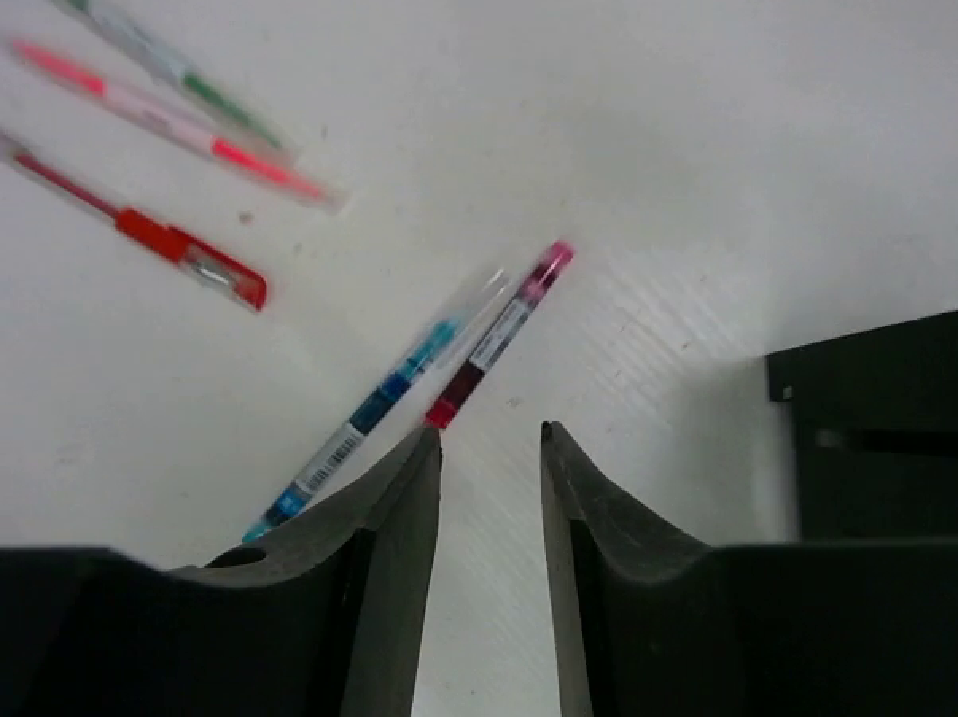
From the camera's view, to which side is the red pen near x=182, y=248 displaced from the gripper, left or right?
Left.
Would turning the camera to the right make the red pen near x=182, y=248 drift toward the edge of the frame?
Yes.
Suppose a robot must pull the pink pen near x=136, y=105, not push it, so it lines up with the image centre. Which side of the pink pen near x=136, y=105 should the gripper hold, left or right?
Right.
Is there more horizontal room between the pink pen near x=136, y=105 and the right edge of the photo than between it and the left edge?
Yes.
